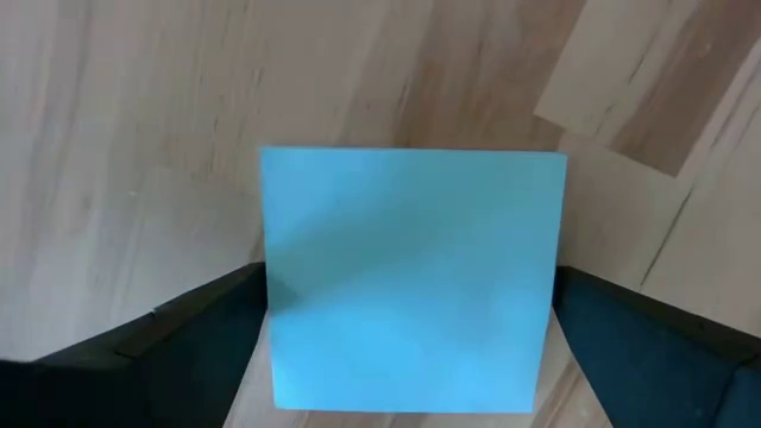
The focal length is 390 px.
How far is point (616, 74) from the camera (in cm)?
9.2
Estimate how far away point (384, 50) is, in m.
0.09
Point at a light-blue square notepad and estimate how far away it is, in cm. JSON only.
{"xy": [412, 276], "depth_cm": 9.8}
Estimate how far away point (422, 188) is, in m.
0.09
